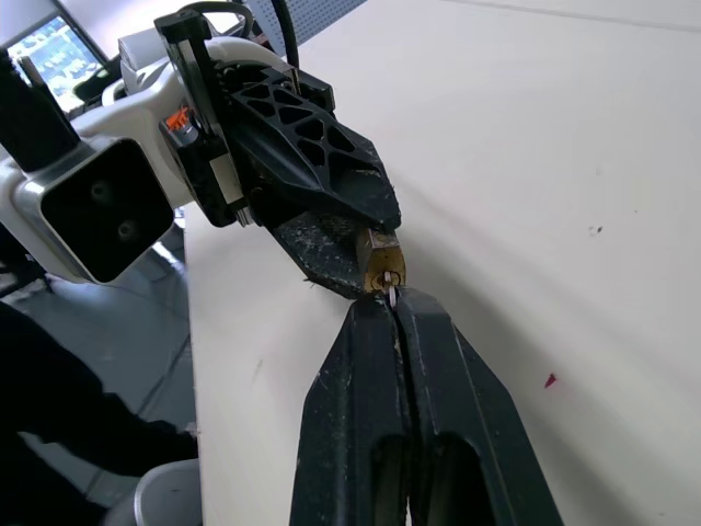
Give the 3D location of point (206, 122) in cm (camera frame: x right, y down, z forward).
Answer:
(-4.3, -4.3, 13.2)

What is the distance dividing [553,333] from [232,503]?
15.7cm

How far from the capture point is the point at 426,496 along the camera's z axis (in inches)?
2.44

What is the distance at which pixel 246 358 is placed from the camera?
0.806 ft

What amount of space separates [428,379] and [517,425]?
1.4 cm

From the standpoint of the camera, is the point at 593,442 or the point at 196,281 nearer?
the point at 593,442

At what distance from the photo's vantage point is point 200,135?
0.441ft

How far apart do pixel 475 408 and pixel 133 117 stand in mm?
145

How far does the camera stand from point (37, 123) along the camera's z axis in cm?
11.9

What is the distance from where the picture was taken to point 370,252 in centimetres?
10.2

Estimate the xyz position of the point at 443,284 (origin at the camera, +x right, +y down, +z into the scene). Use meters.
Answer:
(0.047, 0.011, 0.213)

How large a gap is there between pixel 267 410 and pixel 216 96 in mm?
151

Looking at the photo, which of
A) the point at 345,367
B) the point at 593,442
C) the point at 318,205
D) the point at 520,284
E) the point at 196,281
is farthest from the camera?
the point at 196,281

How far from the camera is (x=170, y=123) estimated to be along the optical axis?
14.4 cm

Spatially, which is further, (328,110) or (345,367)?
(328,110)

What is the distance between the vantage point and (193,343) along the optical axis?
0.916ft

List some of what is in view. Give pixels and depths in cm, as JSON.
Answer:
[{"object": "key", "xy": [391, 292], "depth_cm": 9.0}]

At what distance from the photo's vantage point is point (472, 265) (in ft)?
0.697
